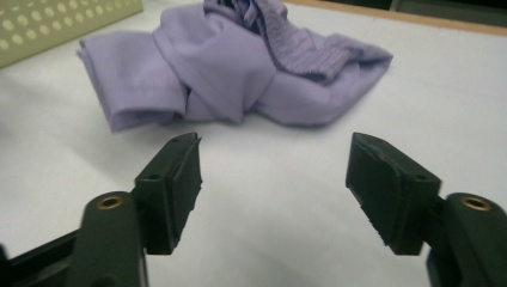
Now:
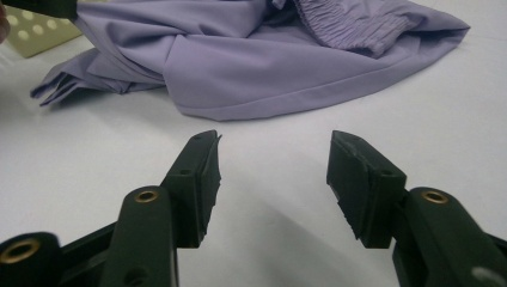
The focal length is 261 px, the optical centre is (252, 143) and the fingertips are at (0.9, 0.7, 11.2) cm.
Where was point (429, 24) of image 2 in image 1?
[365, 55]
